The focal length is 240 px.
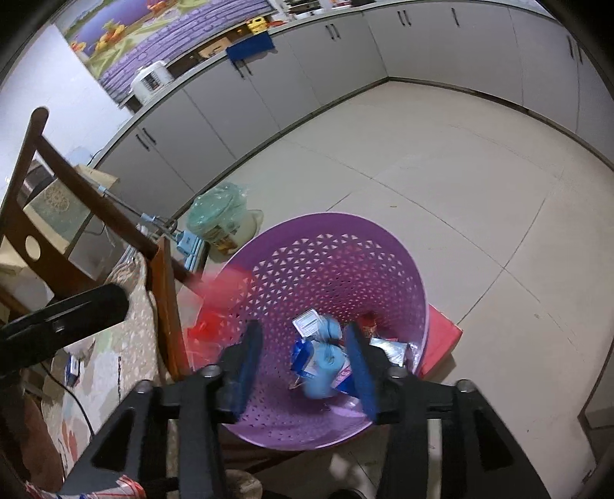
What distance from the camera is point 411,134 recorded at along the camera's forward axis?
0.942 meters

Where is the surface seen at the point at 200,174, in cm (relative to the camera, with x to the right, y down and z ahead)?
(-68.3, -60.5, 139.7)

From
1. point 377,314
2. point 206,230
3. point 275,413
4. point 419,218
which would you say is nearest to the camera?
point 275,413

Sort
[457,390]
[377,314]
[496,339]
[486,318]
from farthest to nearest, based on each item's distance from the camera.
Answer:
[486,318]
[496,339]
[377,314]
[457,390]

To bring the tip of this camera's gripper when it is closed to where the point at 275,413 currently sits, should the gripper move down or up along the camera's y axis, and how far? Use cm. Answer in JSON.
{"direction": "down", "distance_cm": 11.9}

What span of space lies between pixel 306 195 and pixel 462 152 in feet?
2.377

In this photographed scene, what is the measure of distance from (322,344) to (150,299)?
22.7 cm

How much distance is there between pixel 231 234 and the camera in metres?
0.886

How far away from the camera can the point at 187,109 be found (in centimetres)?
107.7

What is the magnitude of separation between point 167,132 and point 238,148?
49.7 centimetres

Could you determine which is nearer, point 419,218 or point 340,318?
point 340,318

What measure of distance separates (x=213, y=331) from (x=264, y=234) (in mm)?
117

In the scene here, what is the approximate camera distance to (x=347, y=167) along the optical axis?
0.975m

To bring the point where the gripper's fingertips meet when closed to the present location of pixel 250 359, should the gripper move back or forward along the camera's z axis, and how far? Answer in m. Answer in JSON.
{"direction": "back", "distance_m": 0.036}

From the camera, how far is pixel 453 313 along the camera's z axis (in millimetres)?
484

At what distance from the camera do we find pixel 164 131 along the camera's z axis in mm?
1086

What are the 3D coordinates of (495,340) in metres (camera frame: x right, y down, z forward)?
(0.450, 0.177, 0.393)

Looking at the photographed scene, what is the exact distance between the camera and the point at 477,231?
557 millimetres

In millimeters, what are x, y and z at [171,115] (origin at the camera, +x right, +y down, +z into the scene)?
(-792, -902, 1046)

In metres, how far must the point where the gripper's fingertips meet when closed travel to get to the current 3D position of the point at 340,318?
0.240

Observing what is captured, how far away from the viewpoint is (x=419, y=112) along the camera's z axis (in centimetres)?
103.2

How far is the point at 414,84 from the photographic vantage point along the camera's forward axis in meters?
1.299

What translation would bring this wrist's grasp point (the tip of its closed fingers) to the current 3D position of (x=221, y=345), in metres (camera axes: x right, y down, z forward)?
(-0.087, 0.049, 0.101)

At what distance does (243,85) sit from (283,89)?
27.5 cm

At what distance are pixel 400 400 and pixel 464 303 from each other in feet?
1.832

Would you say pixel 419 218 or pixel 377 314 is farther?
pixel 419 218

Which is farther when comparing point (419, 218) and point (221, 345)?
point (419, 218)
